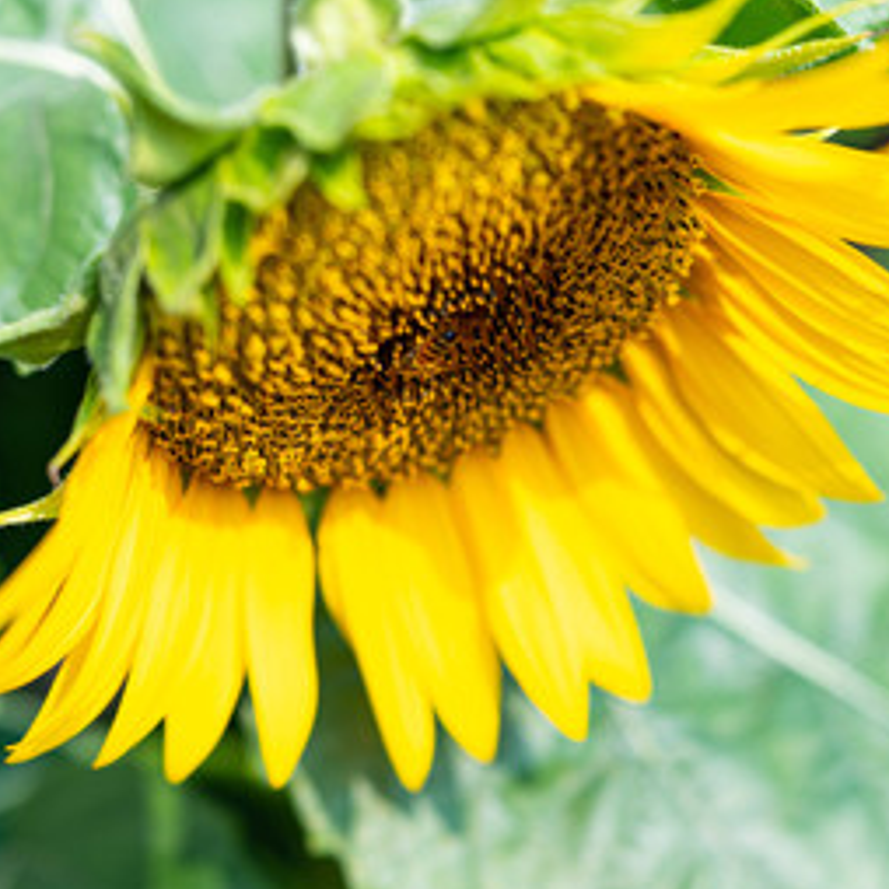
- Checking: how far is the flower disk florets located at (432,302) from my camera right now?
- ~44.3 centimetres
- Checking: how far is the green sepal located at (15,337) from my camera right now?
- ~40.2 centimetres
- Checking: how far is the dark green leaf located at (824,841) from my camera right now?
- ~55.0 centimetres
